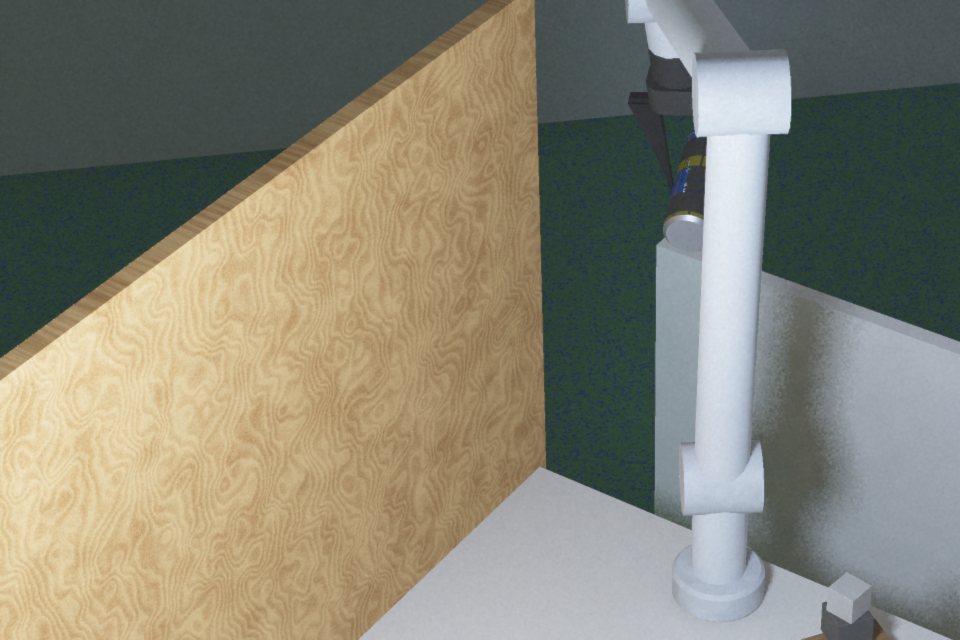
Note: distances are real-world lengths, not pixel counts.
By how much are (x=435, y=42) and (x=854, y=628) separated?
695mm

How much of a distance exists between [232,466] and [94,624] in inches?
7.65

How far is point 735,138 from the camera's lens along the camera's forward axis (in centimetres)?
219.9

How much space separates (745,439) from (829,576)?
59.5 centimetres

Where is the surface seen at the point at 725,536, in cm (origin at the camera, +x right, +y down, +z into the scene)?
(24.1, 21.3, 255.9)

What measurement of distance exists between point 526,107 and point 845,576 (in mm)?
550

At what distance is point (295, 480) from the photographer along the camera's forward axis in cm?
240.5

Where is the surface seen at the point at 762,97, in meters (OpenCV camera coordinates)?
(0.235, -0.185, 2.163)

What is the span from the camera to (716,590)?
2.590 m

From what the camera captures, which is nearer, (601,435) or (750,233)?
(750,233)

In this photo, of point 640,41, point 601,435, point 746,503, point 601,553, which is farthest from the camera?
point 640,41

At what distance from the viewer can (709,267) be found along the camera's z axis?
2321 mm

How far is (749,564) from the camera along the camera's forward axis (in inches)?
103.13

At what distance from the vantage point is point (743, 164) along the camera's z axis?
222.0 cm

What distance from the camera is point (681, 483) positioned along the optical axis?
100.57 inches

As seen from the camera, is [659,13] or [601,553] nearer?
[659,13]

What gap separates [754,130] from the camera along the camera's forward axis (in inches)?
86.08

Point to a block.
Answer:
[849,598]
